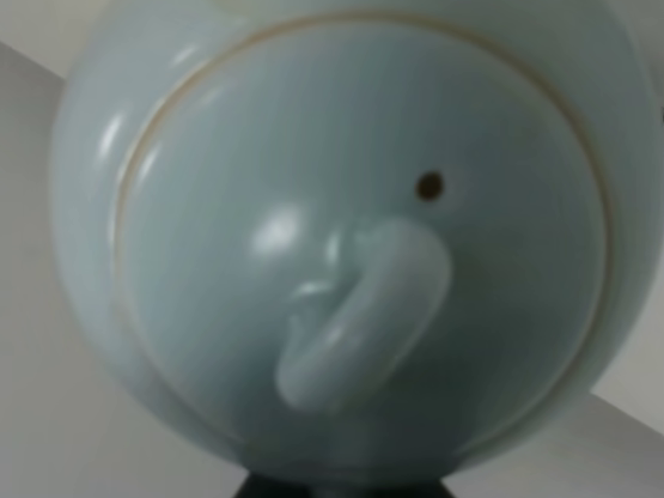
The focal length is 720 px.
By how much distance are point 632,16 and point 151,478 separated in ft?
1.075

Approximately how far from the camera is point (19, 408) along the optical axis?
390 millimetres

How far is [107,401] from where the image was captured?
39.9 cm

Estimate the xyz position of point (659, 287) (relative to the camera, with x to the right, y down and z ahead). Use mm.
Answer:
(122, 15, 274)

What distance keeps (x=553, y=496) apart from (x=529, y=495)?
1.3cm

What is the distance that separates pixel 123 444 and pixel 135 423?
13mm

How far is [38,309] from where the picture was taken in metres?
0.403

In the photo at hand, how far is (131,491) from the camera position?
0.391m

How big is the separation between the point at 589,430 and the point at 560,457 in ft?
0.071

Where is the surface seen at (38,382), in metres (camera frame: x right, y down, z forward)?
(-0.159, 0.073, 0.394)

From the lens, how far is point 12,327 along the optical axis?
0.398 metres

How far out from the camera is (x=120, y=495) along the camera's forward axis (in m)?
0.389

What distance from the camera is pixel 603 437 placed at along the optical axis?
1.287ft

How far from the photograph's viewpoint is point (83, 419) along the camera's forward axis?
0.394 meters

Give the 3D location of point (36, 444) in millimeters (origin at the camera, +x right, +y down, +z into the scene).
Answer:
(-158, 105, 388)

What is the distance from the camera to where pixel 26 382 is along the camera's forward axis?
1.290 ft

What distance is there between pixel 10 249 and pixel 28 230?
14 mm

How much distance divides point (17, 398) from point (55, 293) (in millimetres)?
59
